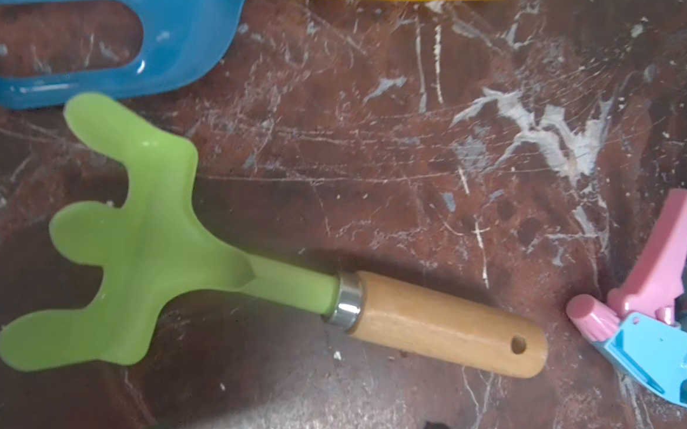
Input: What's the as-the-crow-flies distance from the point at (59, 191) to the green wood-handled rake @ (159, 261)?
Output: 0.040 m.
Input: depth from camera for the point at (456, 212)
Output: 0.180 m.
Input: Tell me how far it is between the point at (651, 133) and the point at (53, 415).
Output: 0.295 m.
